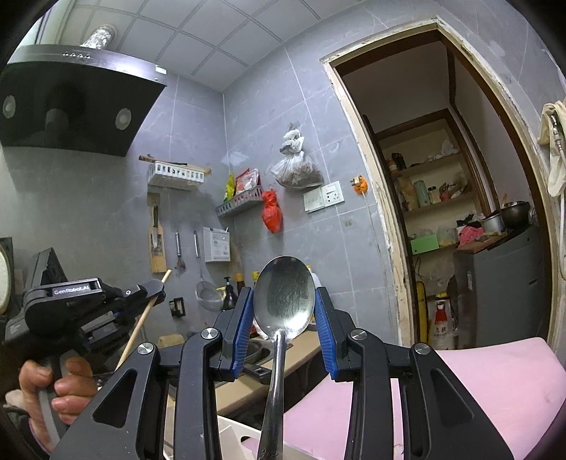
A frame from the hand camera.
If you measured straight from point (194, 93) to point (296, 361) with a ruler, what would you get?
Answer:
Looks like 1542 mm.
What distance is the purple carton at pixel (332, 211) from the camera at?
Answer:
I can't tell, because I don't see any purple carton.
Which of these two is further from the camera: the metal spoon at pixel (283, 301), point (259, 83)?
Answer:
Point (259, 83), by depth.
